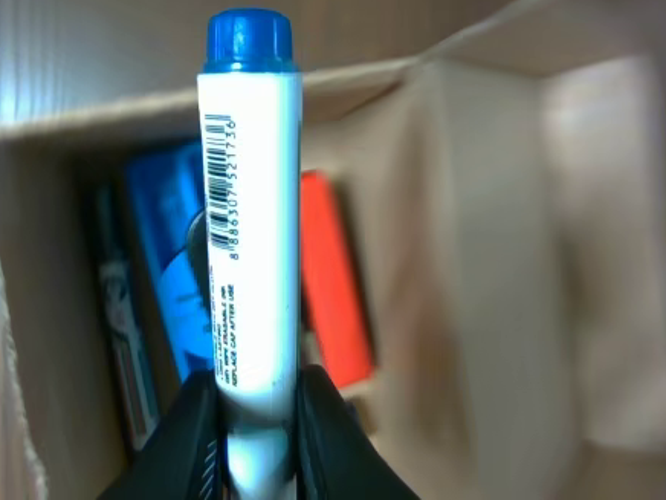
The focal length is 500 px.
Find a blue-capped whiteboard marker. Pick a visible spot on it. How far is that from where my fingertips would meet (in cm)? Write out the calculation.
Where the fingertips would meet: pixel (261, 404), depth ≈ 9.5 cm
Blue-capped whiteboard marker: pixel (248, 81), depth ≈ 6.8 cm
Ahead = object depth − fingertip depth = 6.8 − 9.5 = -2.7 cm
Right of the fingertips ≈ -0.2 cm
Down from the fingertips ≈ -5.4 cm
Total distance = √(ahead² + right² + down²) = √((-2.7)² + (-0.2)² + (-5.4)²) = 6.0 cm
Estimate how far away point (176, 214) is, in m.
0.222
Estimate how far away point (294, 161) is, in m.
0.074
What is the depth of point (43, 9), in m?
0.233
